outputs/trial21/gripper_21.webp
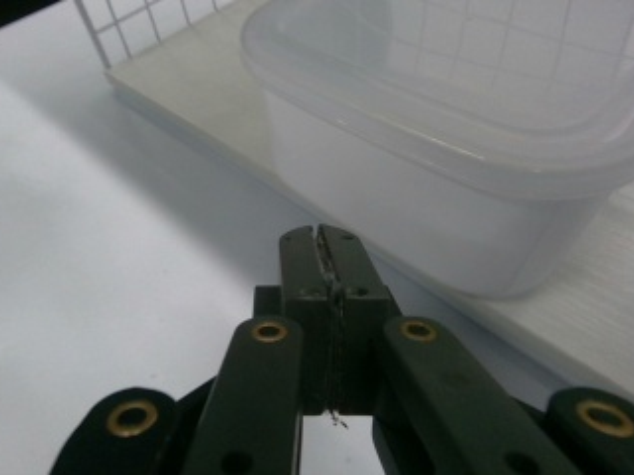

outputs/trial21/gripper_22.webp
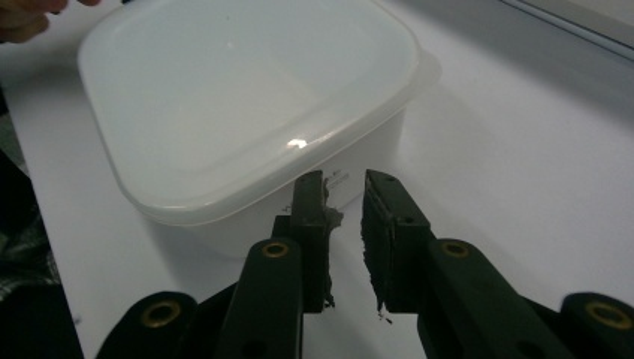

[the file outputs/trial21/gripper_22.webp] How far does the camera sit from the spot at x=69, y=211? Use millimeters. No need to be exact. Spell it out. one hundred seventy-six millimetres
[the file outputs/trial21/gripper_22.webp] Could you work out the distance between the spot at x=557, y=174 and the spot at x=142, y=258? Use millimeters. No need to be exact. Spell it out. two hundred two millimetres
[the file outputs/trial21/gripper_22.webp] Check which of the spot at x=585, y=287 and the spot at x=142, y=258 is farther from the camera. the spot at x=142, y=258
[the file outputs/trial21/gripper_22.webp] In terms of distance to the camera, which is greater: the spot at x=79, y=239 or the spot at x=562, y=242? the spot at x=79, y=239
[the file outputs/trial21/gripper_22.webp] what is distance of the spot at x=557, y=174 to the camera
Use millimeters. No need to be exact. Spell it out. one hundred fifty-one millimetres
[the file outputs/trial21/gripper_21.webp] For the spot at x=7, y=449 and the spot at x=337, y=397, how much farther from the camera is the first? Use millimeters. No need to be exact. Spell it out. fifty-eight millimetres
